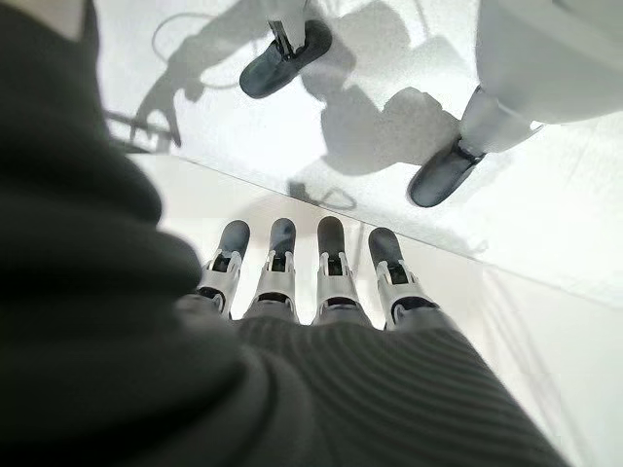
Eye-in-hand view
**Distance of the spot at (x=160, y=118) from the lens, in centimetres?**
About 64.3 centimetres

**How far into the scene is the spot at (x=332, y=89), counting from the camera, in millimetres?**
About 534 millimetres

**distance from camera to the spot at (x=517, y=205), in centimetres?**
About 50.0 centimetres

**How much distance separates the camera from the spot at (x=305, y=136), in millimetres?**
About 568 millimetres

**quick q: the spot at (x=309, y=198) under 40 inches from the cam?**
Yes

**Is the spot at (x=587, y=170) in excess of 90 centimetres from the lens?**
No

